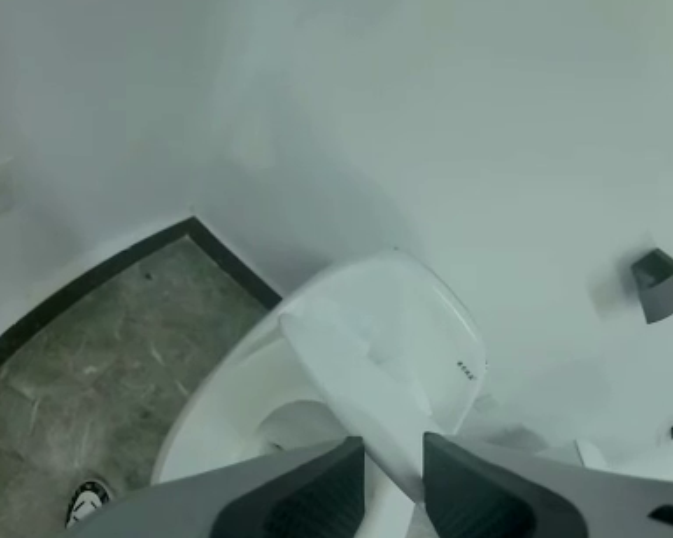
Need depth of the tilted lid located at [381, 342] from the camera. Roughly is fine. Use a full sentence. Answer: The z-distance from the camera to the tilted lid located at [381, 342] is 47 cm.
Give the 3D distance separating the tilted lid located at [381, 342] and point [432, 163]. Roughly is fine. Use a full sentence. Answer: The distance separating the tilted lid located at [381, 342] and point [432, 163] is roughly 42 cm.
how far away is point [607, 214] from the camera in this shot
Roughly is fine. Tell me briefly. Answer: The picture puts point [607, 214] at a depth of 44 cm.
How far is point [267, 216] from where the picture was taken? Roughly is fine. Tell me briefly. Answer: Point [267, 216] appears at a camera distance of 79 cm.
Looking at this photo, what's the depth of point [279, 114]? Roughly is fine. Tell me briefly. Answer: The depth of point [279, 114] is 65 cm.
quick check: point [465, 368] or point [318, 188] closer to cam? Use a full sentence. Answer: Of point [465, 368] and point [318, 188], the lower depth value goes to point [465, 368].
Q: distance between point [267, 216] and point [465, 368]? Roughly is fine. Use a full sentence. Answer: Measured point to point, point [267, 216] and point [465, 368] are 67 cm apart.
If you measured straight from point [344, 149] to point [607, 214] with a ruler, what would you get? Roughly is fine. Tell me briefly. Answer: As the crow flies, point [344, 149] to point [607, 214] is 67 cm.
